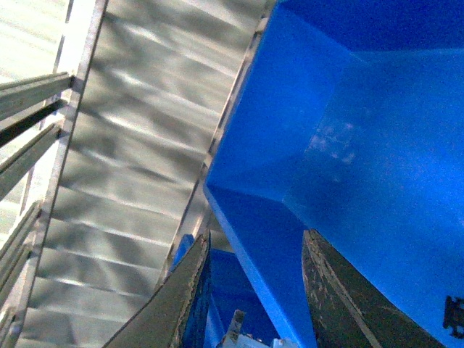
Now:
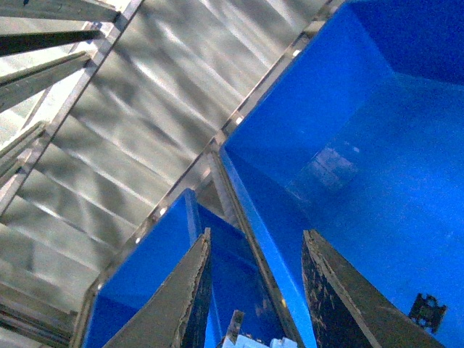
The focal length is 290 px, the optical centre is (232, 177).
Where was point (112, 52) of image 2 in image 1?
[80, 114]
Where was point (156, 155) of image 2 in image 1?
[155, 196]
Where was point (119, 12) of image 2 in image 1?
[72, 76]
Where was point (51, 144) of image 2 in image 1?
[52, 220]
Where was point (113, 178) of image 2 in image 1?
[122, 232]
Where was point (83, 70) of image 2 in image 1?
[57, 142]
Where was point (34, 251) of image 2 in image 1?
[71, 324]
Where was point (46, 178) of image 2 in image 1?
[59, 252]
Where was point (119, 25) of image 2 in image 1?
[77, 87]
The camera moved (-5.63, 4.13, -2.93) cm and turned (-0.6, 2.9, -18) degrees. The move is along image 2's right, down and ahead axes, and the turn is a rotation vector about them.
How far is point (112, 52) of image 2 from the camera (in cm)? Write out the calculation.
In image 1: (80, 114)
Lens distortion: small
With the camera's turn undone = (80, 114) rotated by (0.6, -2.9, 18) degrees = (89, 62)
Parallax in x = 89 - 112 = -23 px
Pixels from centre = 89 - 232 = -143 px
Depth = (focal length * move right - pixels from centre * move ahead) / parallax = (290 * (-5.63) - (-143) * (-2.93)) / (-23) = (-1632.7 - 418.99) / (-23) = -2051.69 / (-23) = 89.2 cm
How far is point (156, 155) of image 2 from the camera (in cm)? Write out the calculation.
In image 1: (155, 196)
Lens distortion: small
With the camera's turn undone = (155, 196) rotated by (0.6, -2.9, 18) degrees = (138, 166)
Parallax in x = 138 - 156 = -18 px
Pixels from centre = 138 - 232 = -94 px
Depth = (focal length * move right - pixels from centre * move ahead) / parallax = (290 * (-5.63) - (-94) * (-2.93)) / (-18) = (-1632.7 - 275.42) / (-18) = -1908.12 / (-18) = 106.0 cm
